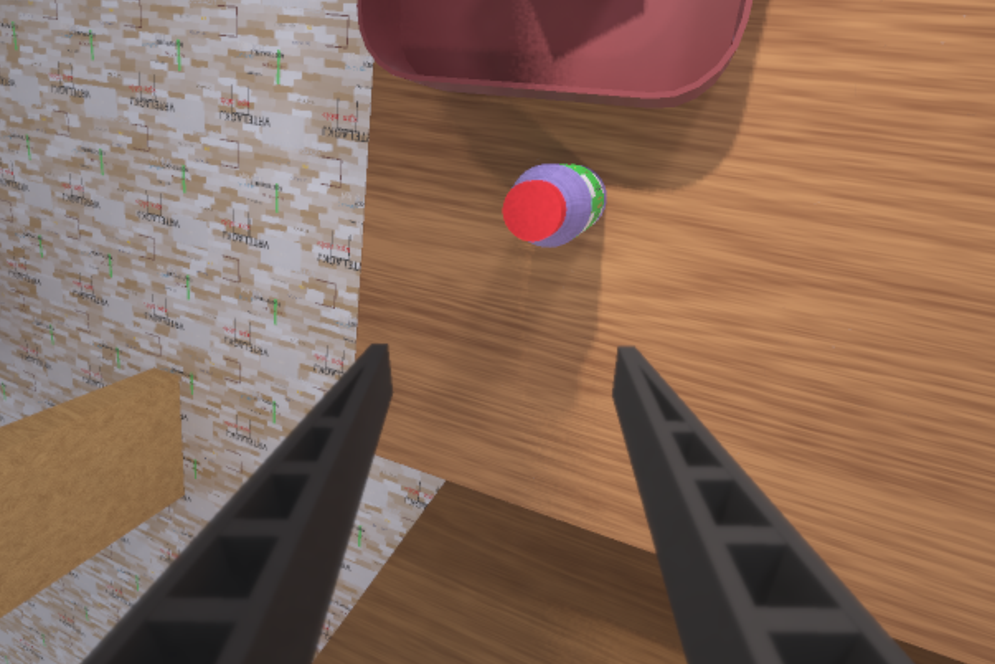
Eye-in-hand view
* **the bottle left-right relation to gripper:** right
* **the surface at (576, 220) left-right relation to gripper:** right
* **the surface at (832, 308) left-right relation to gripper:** right
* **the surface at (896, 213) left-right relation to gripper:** right
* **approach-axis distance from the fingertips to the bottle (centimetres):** 15
